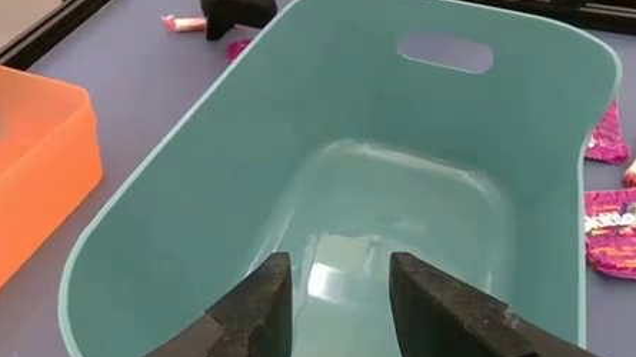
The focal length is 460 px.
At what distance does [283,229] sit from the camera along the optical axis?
307 mm

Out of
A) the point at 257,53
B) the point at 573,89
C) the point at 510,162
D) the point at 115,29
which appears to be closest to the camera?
the point at 257,53

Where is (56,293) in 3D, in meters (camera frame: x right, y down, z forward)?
(-0.158, 0.069, 0.269)

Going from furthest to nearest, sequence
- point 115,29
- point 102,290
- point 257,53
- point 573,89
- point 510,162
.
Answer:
point 115,29 > point 510,162 > point 573,89 > point 257,53 > point 102,290

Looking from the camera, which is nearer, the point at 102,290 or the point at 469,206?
the point at 102,290

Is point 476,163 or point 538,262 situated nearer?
point 538,262

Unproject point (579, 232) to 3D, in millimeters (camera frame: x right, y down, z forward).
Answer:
(123, 25, 221)

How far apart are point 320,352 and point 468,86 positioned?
195 mm

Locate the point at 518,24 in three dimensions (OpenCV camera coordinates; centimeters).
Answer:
(11.8, -9.0, 28.2)

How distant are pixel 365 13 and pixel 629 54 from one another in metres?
0.35

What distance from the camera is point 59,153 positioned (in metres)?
0.28

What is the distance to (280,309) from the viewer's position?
0.08 m

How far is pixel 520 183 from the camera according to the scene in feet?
1.03

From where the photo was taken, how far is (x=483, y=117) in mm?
319

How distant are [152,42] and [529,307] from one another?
0.42m

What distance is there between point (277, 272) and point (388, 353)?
179 millimetres

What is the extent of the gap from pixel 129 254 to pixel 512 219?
25.1 centimetres

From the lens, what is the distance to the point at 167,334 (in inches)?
8.01

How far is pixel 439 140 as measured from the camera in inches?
13.52

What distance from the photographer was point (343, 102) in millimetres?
343

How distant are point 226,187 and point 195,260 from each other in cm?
4.2

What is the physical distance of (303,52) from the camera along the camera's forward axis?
0.984 ft

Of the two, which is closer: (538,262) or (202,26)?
(538,262)
